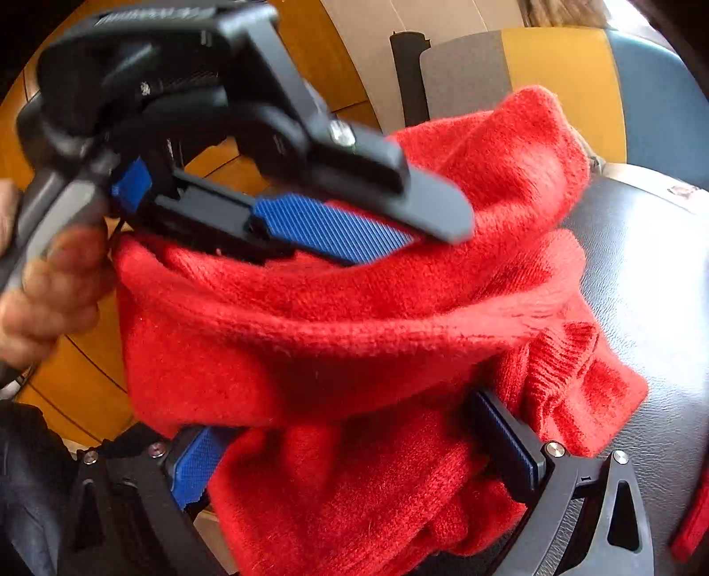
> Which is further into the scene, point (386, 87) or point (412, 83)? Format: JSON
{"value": "point (386, 87)"}
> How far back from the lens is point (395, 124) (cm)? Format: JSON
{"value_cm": 128.3}
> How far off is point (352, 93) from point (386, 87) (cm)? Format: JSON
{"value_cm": 19.4}
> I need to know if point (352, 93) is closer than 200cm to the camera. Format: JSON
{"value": true}
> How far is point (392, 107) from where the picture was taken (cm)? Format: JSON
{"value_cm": 120.5}
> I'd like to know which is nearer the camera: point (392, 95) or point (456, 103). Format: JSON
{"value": "point (456, 103)"}
